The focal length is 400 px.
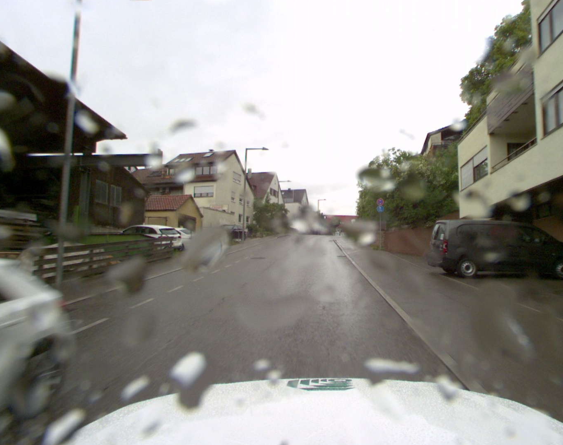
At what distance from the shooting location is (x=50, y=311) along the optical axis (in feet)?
12.3

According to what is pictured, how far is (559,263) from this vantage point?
11.6m

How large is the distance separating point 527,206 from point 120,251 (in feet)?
54.6

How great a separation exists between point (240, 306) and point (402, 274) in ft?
20.5

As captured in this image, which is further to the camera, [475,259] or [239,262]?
[239,262]

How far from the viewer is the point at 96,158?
791 inches

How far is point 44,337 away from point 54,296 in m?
0.39

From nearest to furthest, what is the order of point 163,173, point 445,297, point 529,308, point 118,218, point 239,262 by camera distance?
point 529,308 < point 445,297 < point 239,262 < point 118,218 < point 163,173

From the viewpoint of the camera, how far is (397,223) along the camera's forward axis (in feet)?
81.8

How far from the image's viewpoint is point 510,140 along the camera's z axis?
16.1m

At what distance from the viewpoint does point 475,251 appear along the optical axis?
38.8ft

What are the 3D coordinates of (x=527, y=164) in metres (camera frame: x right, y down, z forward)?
(8.28, -1.91, 12.77)

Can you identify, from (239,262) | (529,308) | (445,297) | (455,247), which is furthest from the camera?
(239,262)

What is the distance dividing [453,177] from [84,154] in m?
20.6

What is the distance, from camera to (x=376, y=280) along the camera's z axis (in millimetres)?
11006

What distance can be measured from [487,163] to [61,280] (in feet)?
56.6

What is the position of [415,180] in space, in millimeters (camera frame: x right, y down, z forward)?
(8337, -2579, 24169)

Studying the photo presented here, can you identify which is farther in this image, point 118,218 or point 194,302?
point 118,218

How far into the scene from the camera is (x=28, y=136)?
69.8ft

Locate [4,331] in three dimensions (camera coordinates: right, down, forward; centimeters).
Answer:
(-210, 82, 323)

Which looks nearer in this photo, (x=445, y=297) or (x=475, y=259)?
(x=445, y=297)

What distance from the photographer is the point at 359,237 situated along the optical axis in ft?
129

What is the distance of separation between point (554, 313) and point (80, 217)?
19.9 m
